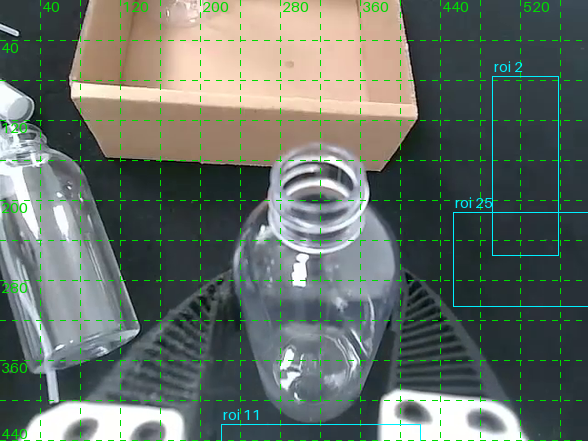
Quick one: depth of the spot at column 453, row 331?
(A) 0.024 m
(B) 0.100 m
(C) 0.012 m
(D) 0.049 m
B
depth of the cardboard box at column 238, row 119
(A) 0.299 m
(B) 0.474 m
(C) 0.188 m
C
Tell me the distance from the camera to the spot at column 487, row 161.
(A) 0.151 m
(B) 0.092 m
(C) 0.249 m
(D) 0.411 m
C
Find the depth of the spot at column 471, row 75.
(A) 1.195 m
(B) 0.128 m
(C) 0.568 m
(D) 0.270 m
D
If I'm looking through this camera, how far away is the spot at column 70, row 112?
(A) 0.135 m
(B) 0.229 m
B
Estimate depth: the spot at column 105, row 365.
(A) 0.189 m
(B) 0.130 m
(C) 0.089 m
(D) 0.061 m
A
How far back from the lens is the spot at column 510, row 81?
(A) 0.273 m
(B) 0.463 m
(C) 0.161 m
A
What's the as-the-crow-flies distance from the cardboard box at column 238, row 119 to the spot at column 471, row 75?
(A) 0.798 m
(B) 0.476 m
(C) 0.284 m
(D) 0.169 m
D
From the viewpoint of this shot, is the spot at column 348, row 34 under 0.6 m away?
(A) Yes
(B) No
A
